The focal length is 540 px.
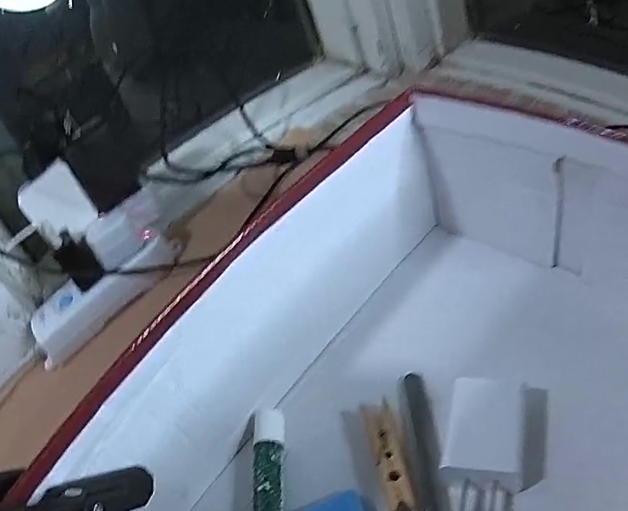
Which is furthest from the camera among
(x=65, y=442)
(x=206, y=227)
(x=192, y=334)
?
(x=206, y=227)

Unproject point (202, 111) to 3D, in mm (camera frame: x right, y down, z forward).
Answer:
(-107, -144, 505)

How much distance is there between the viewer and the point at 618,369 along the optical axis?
23.5 cm

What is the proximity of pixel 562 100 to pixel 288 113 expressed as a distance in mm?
255

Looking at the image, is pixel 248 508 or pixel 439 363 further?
pixel 439 363

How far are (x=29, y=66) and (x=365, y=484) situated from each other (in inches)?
15.49

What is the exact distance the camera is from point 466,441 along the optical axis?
211 millimetres

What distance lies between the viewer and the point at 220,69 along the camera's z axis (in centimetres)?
50.2

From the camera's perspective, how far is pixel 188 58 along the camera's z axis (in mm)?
474

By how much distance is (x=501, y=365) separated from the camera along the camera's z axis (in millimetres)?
258

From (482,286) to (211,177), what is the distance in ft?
0.907

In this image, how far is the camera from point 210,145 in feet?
1.638

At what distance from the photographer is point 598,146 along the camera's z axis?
22.6 cm

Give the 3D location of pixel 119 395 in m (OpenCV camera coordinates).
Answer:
(-0.079, 0.052, 0.201)

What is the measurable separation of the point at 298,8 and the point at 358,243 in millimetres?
354

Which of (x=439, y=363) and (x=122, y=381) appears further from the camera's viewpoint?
(x=439, y=363)

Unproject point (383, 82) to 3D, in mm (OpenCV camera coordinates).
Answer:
(67, -187, 549)

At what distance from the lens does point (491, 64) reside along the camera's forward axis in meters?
0.500

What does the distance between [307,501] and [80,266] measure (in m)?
0.245

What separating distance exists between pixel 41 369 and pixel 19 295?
63 mm

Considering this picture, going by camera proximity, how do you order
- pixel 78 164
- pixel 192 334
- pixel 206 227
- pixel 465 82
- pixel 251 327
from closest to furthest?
pixel 192 334 → pixel 251 327 → pixel 78 164 → pixel 206 227 → pixel 465 82

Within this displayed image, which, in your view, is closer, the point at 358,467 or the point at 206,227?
the point at 358,467

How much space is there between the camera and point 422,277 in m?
0.317
